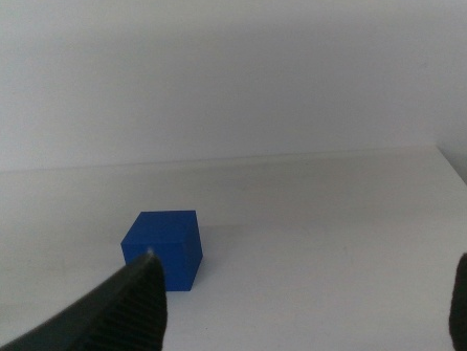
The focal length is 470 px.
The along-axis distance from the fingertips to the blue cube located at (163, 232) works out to 25.5 cm.
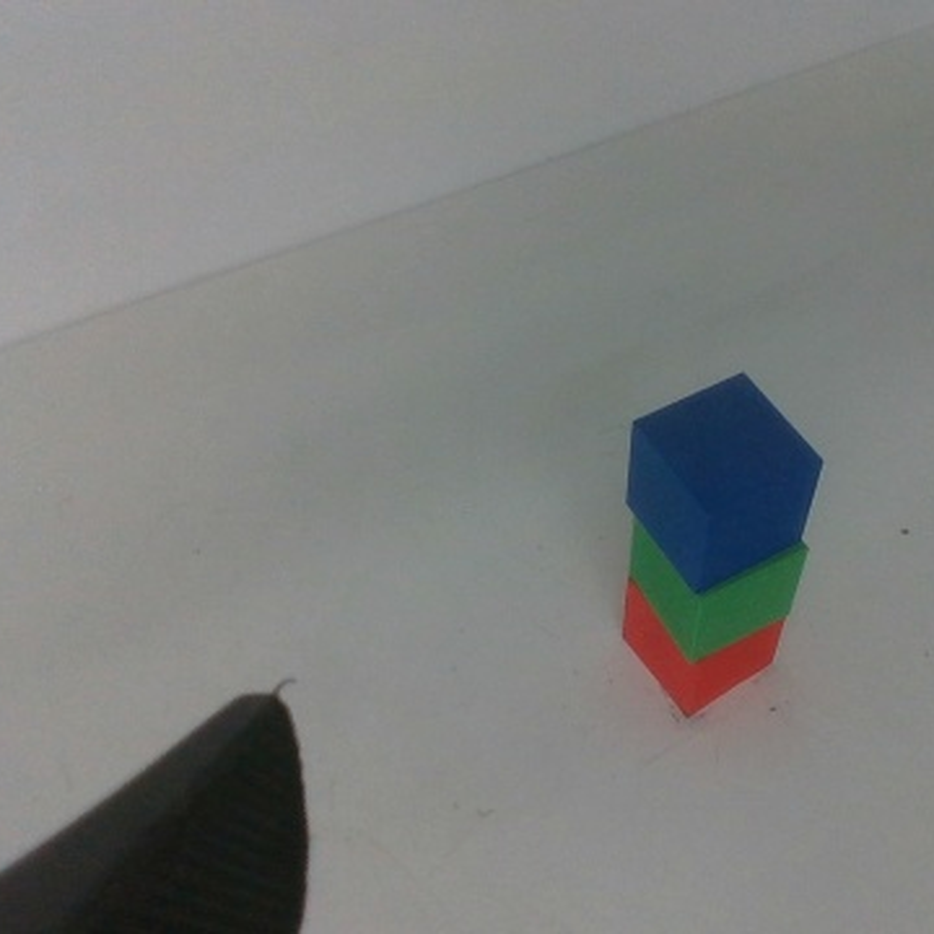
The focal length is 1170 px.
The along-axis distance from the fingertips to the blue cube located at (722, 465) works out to 28.2 cm.
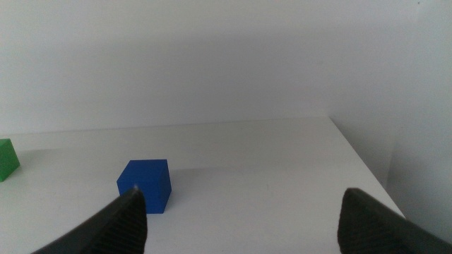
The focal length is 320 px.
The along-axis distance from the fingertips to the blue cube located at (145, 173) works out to 25.3 cm.
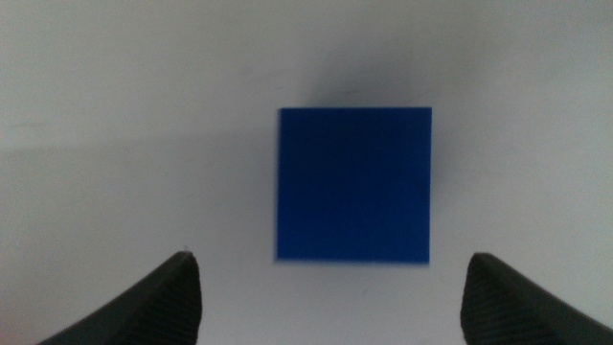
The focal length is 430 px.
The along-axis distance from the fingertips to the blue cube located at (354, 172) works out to 3.9 cm.
